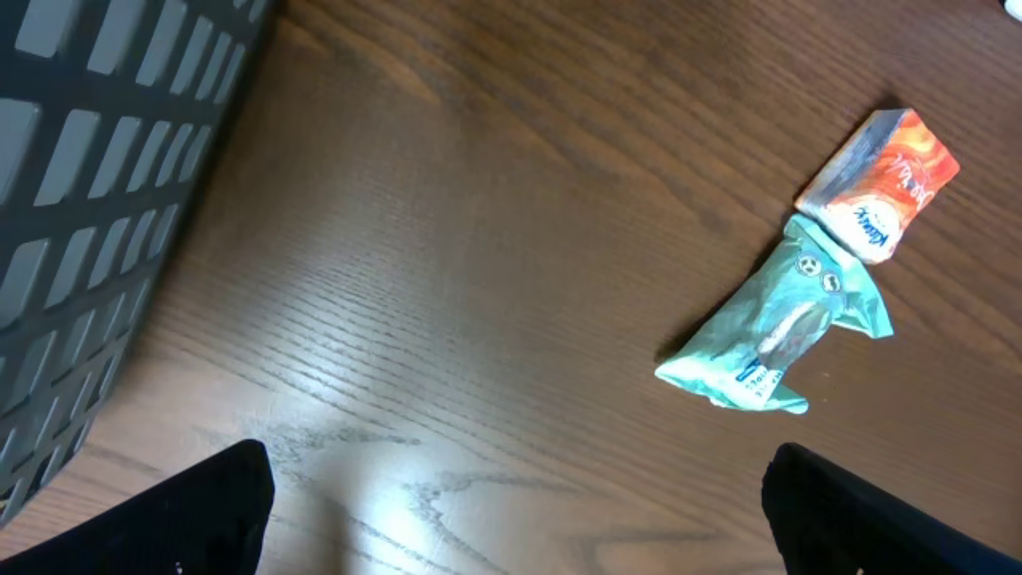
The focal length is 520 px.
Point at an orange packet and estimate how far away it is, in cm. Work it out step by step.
Position in the image: (891, 166)
Edges: (835, 238), (923, 127)
Span in the image = sqrt((923 - 835)^2 + (238 - 127)^2) = 142 px
Real span ≈ 7.3 cm
Distance = focal length * real span / span in the image = 520 * 7.3 / 142 = 26.7 cm
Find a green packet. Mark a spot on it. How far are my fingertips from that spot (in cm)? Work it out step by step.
Where the fingertips would meet: at (509, 472), depth ≈ 9.5 cm
Green packet: at (810, 289), depth ≈ 28.4 cm
Ahead = object depth - fingertip depth = 28.4 - 9.5 = 18.9 cm
Right of the fingertips ≈ 16.4 cm
Down from the fingertips ≈ -3.3 cm
Distance = sqrt(ahead^2 + right^2 + down^2) = sqrt(18.9^2 + 16.4^2 + (-3.3)^2) = 25.2 cm
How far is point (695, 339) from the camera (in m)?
0.30
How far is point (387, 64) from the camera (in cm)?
26.6
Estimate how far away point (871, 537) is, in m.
0.07
